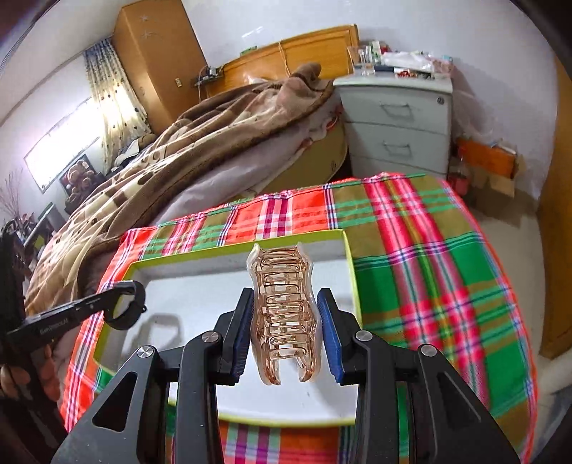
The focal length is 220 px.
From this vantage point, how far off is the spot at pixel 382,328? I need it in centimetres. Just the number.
15.0
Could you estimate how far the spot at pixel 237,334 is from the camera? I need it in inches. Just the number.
3.0
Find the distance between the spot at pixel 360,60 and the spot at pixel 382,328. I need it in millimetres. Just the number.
800
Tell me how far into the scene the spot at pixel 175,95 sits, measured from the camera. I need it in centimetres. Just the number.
144.0
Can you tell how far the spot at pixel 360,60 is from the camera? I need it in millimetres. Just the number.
531
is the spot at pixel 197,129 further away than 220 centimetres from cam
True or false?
false
